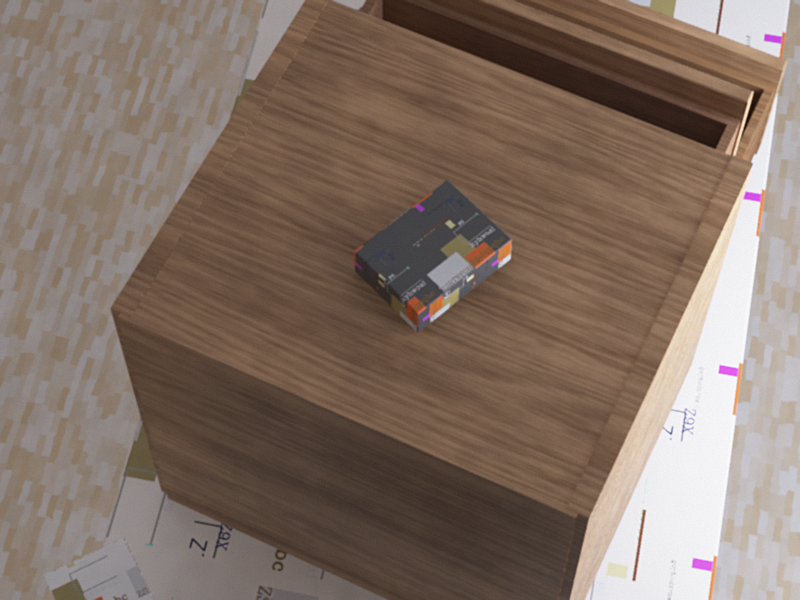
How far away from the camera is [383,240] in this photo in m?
1.345

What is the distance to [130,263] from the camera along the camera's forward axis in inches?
96.48

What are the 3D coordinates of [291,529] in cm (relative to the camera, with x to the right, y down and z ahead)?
(-9.0, 19.1, 156.2)

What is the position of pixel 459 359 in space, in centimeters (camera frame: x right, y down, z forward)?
(4.2, 4.2, 133.2)

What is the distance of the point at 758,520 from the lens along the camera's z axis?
2.279 metres

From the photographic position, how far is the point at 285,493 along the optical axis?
1496 millimetres

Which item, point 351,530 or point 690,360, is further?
point 690,360

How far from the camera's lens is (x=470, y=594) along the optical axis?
149.5cm

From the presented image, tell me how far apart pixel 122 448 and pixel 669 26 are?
0.962 meters

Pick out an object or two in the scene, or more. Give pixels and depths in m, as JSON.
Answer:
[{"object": "box", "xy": [432, 255], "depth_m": 1.339}]

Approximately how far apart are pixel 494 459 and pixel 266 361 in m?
0.177

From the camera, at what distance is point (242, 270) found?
136.7 cm

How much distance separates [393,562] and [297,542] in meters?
0.106

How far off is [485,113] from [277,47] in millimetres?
173

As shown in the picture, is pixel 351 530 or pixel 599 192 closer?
pixel 599 192

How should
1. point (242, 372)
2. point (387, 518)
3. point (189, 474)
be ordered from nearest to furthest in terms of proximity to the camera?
point (242, 372), point (387, 518), point (189, 474)

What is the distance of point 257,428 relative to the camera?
140.6 centimetres

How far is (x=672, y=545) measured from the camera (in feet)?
5.326
